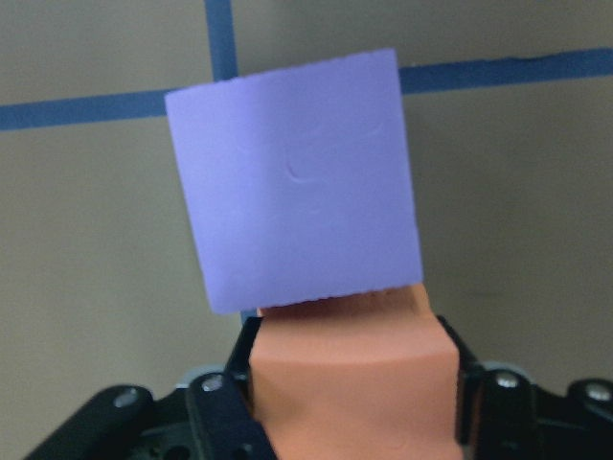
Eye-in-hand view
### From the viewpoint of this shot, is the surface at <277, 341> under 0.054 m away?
No

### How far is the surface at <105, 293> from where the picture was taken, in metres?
0.191

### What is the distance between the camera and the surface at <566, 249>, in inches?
6.9

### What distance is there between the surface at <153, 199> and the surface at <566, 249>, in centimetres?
16.6

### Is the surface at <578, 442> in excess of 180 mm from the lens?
No

